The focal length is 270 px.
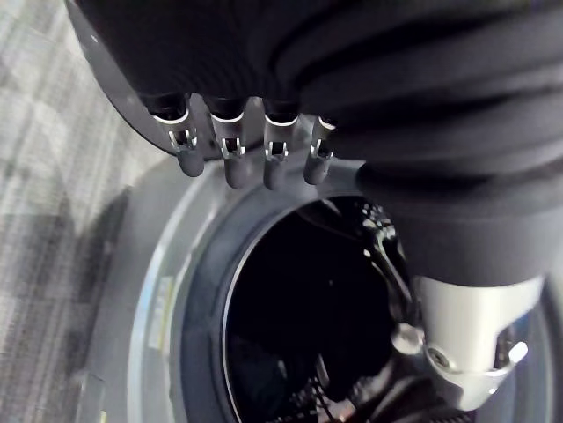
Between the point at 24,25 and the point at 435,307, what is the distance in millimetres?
777

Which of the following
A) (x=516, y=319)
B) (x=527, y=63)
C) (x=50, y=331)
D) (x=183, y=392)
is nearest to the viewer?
(x=527, y=63)

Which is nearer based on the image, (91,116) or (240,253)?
(240,253)

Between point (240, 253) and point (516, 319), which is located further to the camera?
point (240, 253)

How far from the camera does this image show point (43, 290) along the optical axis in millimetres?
445

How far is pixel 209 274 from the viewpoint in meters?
0.331

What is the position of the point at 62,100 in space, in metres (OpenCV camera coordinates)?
(-0.436, -0.230, 0.509)

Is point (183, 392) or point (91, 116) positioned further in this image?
point (91, 116)

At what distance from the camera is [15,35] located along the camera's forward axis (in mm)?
467

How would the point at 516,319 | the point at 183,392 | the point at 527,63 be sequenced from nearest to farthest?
the point at 527,63
the point at 516,319
the point at 183,392

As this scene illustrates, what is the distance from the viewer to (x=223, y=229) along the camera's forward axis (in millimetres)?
332

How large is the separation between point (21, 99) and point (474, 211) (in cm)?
68.7

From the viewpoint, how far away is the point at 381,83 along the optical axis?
0.052 metres

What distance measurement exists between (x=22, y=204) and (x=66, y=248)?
98 millimetres

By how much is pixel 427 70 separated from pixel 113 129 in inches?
26.64

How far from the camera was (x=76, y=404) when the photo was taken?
1.472 feet

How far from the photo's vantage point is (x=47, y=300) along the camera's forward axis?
0.447 m

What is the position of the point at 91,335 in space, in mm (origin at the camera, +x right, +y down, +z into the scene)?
(-359, 208, 481)

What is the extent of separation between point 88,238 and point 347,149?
58.8cm

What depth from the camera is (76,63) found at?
0.536 metres

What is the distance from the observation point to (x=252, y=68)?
68 mm

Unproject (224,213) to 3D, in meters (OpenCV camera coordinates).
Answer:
(-0.079, -0.008, 0.328)

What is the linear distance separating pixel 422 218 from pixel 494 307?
0.048m
